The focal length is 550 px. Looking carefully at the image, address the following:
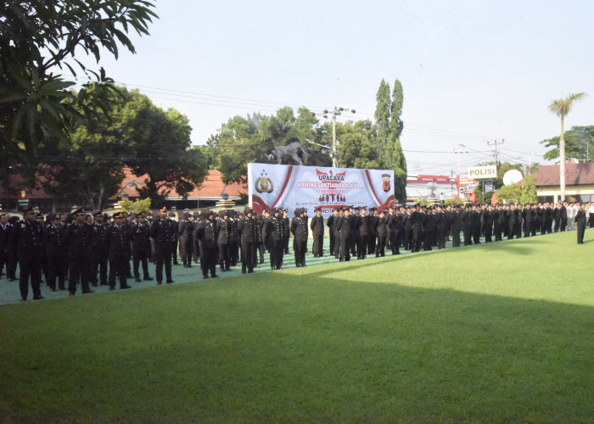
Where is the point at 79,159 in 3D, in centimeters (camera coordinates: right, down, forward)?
(-1464, -351, 3666)

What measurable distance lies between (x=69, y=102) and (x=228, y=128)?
49158mm

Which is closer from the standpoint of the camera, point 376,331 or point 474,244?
point 376,331

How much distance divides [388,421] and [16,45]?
3.94m

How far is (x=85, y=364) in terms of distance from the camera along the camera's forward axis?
596 cm

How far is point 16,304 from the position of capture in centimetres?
1022

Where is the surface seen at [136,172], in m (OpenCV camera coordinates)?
(-12.31, -3.02, 41.72)

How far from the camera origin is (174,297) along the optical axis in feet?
34.5

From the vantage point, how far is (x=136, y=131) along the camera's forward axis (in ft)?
125

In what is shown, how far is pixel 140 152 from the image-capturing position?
40.0 m

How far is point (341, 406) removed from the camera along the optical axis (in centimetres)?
457

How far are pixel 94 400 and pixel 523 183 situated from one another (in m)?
43.4

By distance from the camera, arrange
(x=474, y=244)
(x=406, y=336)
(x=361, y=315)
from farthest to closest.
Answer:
1. (x=474, y=244)
2. (x=361, y=315)
3. (x=406, y=336)

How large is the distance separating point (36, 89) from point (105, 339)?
440 centimetres

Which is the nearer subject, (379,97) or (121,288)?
(121,288)

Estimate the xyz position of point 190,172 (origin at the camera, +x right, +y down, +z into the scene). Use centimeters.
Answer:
(-822, -305, 4209)

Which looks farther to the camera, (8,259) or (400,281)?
(8,259)

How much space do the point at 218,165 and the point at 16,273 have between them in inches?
1987

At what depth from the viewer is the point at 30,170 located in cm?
3688

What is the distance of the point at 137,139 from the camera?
3888 centimetres

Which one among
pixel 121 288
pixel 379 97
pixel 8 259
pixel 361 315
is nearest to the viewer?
pixel 361 315

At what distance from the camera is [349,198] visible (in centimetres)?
3064

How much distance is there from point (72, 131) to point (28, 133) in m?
0.68
